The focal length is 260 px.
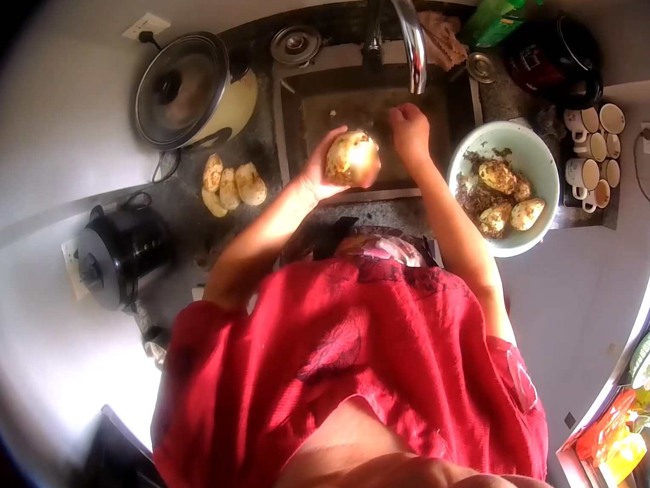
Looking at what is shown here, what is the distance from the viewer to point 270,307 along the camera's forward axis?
249 millimetres

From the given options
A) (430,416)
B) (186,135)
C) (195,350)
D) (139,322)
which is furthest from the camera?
(139,322)

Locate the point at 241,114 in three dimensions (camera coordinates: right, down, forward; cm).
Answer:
(-18.8, -27.7, 49.5)

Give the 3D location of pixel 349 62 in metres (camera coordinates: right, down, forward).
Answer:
(0.040, -0.410, 0.486)

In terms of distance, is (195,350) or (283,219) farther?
(283,219)

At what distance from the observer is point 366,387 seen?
175 mm

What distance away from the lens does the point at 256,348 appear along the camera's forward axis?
208 millimetres

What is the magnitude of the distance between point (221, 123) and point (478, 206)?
58.8cm

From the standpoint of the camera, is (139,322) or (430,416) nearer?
(430,416)

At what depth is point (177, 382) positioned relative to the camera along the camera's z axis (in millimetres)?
169

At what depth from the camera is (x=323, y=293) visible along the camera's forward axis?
0.867 ft

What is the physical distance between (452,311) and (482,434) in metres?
0.136

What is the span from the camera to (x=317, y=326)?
0.781 feet

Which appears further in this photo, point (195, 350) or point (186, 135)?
point (186, 135)

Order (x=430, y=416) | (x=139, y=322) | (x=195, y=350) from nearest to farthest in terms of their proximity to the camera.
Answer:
(x=430, y=416), (x=195, y=350), (x=139, y=322)

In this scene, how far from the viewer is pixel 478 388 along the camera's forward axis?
18.2 centimetres

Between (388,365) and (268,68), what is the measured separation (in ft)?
2.142

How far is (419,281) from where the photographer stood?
0.281 m

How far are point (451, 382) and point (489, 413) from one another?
52mm

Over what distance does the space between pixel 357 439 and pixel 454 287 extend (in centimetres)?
20.2

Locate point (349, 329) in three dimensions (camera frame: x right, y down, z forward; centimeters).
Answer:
(2.1, 7.8, 22.8)

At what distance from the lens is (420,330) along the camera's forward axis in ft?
0.684

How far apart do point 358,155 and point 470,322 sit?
26.6cm
